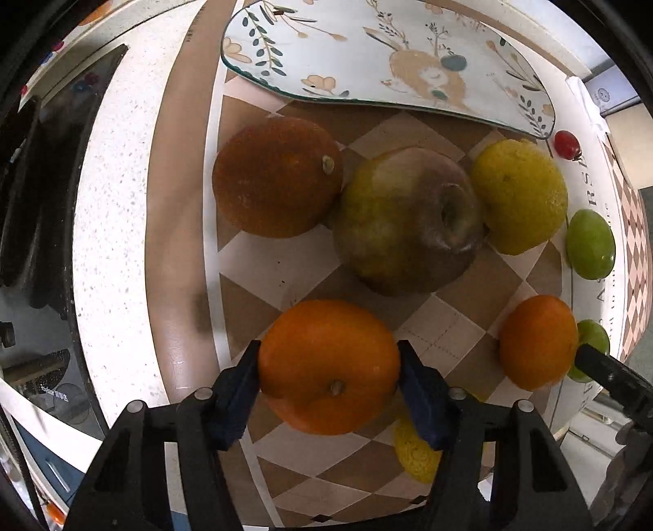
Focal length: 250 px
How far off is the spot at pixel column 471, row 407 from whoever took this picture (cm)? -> 6.3 centimeters.
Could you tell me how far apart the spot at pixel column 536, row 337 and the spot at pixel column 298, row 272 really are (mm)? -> 140 millimeters or so.
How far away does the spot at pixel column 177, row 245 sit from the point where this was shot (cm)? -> Roughly 11.8 centimeters from the viewpoint.
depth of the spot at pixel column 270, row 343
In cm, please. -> I'd estimate 9.4 centimeters.
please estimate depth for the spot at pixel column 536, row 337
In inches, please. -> Roughly 4.1 inches.
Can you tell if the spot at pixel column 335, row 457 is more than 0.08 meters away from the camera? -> Yes.
